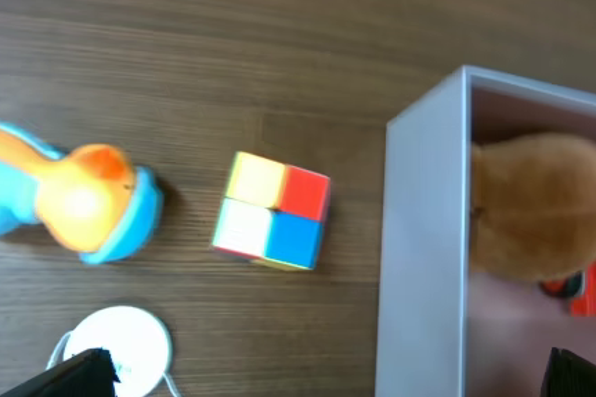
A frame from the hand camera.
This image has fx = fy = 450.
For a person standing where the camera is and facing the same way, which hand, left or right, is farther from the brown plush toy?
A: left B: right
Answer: A
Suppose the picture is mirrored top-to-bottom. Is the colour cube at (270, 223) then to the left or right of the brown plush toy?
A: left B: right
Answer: A
